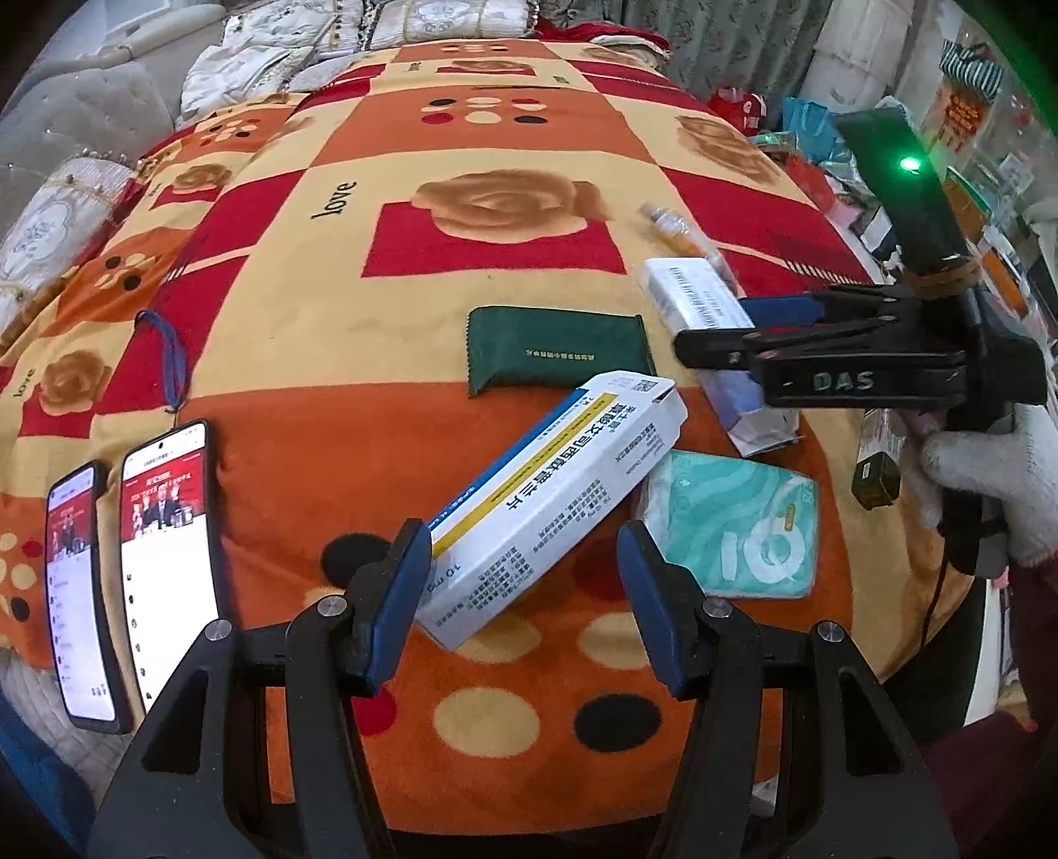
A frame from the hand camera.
Measure the green pouch at (x=545, y=347) for me, longest side. Report lengths in metres. Round it. Just the number.
Answer: 0.09
Quick one: the teal tissue pack at (x=740, y=523) or the green pouch at (x=545, y=347), which is farther out from the camera?
Answer: green pouch
